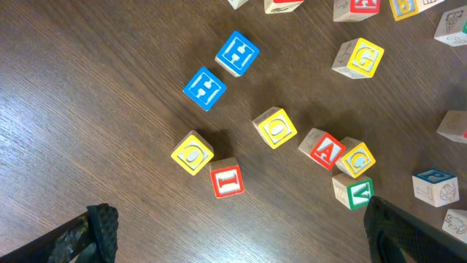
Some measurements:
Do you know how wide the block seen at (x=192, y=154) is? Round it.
3 centimeters
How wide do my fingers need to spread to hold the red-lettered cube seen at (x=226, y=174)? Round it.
3 centimeters
